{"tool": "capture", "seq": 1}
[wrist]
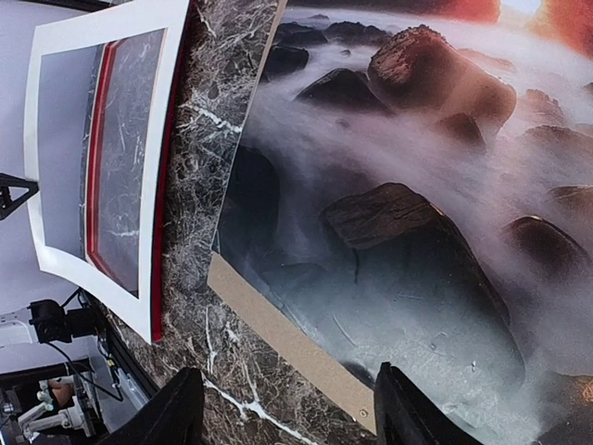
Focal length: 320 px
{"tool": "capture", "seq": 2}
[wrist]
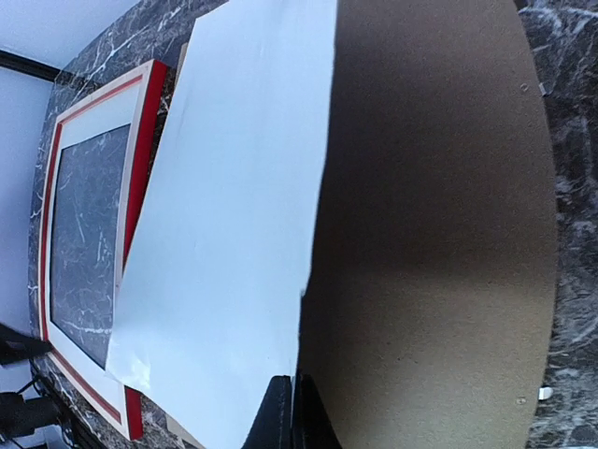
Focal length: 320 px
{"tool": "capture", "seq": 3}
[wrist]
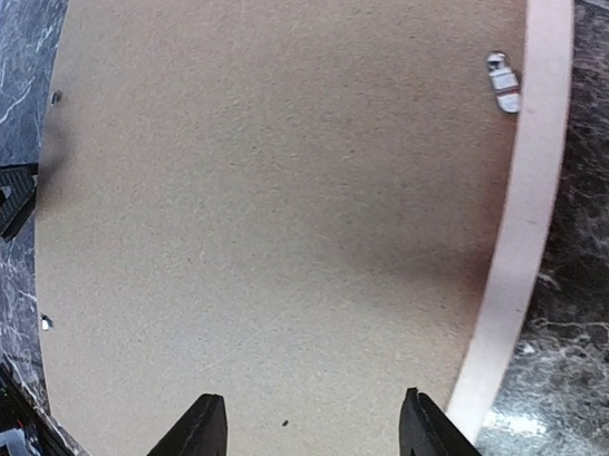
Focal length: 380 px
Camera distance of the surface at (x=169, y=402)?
200 millimetres
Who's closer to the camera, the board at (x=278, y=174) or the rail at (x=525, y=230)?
the rail
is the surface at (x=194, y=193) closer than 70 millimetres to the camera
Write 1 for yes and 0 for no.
0
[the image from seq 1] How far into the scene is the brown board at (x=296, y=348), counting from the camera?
193 millimetres
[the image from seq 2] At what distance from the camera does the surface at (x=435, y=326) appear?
161 millimetres
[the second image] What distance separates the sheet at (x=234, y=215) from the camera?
239 millimetres
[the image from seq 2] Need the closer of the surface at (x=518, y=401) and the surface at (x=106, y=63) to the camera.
the surface at (x=518, y=401)
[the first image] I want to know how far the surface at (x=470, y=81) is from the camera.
116 millimetres
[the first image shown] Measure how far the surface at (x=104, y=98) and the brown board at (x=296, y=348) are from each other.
571 millimetres
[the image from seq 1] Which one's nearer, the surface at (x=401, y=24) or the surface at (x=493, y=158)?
the surface at (x=493, y=158)
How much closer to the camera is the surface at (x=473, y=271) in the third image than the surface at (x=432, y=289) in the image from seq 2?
42 millimetres
